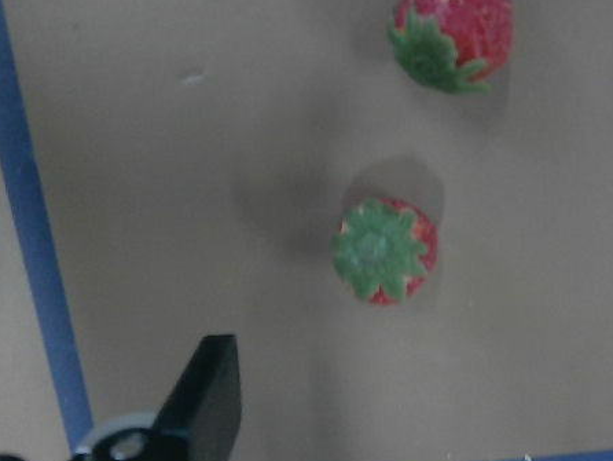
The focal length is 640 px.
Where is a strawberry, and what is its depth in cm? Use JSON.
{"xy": [450, 30], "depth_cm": 15.5}
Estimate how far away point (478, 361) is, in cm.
23.4
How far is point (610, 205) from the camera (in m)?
0.215
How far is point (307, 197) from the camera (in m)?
0.199
